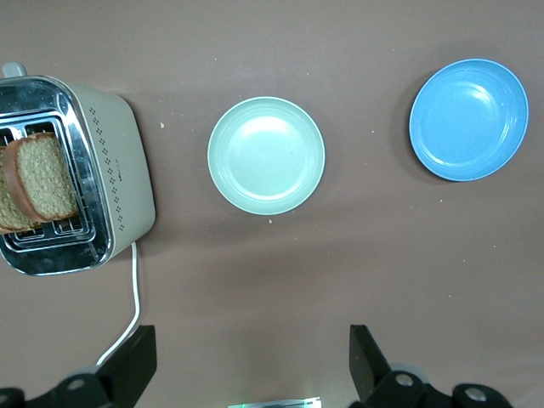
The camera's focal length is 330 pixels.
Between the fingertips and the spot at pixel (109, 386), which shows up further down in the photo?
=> The spot at pixel (109, 386) is further down in the photo.
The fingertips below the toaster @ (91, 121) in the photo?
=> Yes.
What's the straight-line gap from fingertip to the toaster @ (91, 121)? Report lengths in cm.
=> Looks like 37.7 centimeters.
